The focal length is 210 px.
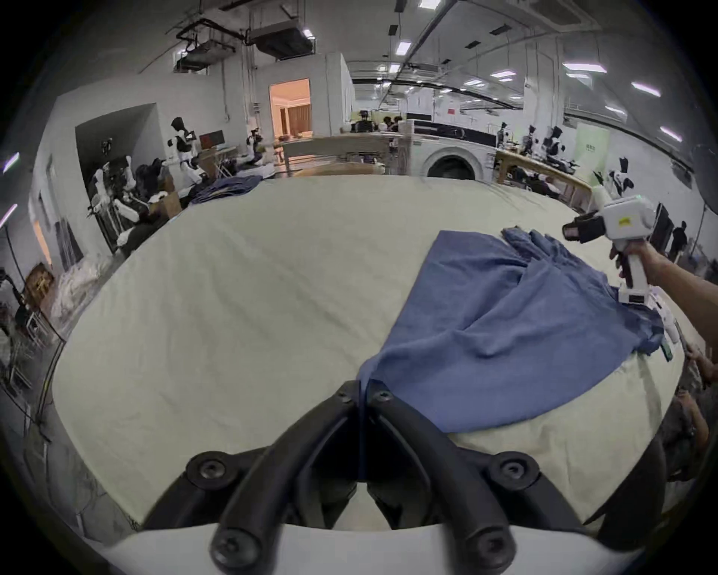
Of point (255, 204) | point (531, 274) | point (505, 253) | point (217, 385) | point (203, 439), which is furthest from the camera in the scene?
point (255, 204)

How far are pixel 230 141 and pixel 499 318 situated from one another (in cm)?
637.4

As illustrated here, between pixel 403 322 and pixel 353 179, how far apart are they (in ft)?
2.340

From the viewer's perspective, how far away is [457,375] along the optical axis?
0.164m

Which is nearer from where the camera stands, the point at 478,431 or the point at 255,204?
the point at 478,431

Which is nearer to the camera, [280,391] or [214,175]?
[280,391]

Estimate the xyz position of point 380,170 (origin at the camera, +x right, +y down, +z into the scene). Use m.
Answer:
(0.162, -0.927, 1.507)

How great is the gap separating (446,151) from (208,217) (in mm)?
1306

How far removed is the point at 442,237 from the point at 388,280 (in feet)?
0.507

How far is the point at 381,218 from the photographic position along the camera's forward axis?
1.504 ft

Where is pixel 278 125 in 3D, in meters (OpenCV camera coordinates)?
(-2.329, -4.668, 4.672)

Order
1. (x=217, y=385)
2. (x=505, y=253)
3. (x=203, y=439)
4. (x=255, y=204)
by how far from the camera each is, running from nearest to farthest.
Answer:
(x=203, y=439)
(x=217, y=385)
(x=505, y=253)
(x=255, y=204)

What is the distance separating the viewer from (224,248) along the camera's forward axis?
377mm

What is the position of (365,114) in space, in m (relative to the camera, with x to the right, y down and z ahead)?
(0.067, -2.075, 1.997)

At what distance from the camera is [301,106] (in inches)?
169.34

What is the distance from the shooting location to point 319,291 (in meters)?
0.280

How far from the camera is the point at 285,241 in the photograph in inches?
15.17

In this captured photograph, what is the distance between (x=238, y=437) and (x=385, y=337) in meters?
0.181

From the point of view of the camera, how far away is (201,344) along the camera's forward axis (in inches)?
8.28

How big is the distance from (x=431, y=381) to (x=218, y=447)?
7.95 inches

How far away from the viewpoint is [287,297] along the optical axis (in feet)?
0.894

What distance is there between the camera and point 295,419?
159 millimetres

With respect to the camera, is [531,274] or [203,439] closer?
[203,439]
